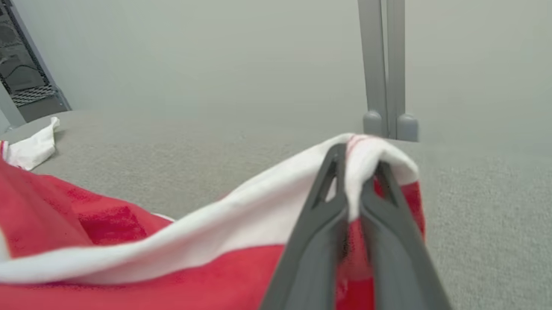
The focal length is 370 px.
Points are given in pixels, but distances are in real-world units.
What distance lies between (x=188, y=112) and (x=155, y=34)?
197 millimetres

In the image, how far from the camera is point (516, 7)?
470 mm

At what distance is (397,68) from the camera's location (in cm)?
62.3

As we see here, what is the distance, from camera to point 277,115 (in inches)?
32.48

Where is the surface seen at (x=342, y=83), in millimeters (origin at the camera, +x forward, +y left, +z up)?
(697, -128, 139)

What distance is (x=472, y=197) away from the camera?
0.298 meters

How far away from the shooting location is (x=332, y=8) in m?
0.619

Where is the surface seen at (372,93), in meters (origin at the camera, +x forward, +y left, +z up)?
(0.679, -0.184, 0.116)

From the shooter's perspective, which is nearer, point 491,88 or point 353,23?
point 491,88

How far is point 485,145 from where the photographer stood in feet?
2.016

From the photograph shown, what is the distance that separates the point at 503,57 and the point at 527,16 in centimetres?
7.1

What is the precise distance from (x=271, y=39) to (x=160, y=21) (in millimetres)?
275

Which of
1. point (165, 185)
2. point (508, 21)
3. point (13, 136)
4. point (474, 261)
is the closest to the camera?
point (474, 261)

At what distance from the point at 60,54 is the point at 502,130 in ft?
3.652

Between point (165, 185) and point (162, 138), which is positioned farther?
point (162, 138)

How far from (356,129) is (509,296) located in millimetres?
539

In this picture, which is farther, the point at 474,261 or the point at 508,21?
the point at 508,21

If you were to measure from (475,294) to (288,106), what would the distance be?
0.610 metres

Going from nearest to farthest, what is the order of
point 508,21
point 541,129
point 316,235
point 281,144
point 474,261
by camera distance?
1. point 316,235
2. point 474,261
3. point 281,144
4. point 508,21
5. point 541,129

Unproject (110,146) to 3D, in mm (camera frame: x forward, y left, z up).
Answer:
(500, 202, 12)

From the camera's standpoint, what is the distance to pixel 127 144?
0.494 meters

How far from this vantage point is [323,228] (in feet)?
0.251

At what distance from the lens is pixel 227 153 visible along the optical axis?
430mm
